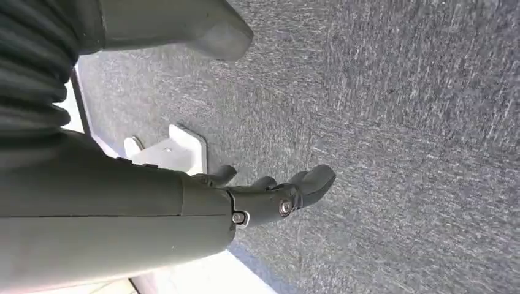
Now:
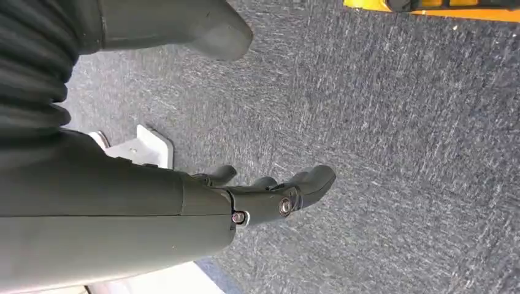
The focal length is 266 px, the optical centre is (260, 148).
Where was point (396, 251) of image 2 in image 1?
[462, 230]
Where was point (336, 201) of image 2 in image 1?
[385, 181]
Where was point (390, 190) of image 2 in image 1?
[450, 162]
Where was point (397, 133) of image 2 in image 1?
[455, 96]
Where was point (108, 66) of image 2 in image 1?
[136, 71]
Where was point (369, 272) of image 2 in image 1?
[430, 255]
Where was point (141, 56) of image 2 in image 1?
[167, 56]
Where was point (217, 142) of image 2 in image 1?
[251, 132]
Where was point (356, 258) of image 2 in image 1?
[413, 241]
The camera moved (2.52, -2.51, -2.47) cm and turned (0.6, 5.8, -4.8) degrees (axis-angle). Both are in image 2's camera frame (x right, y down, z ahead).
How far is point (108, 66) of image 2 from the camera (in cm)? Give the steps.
Match in image 1: (136, 71)
Lens distortion: small
Without the rotation = (136, 71) rotated by (-0.6, -5.8, 4.8) degrees = (109, 58)
Shift in y = 58 - 66 = -8 px, too small to triangulate
Estimated depth ≈ 118.4 cm
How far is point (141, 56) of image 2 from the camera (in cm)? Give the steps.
Match in image 1: (167, 56)
Lens distortion: small
Without the rotation = (167, 56) rotated by (-0.6, -5.8, 4.8) degrees = (144, 47)
Shift in y = 47 - 56 = -9 px, too small to triangulate
Estimated depth ≈ 97.8 cm
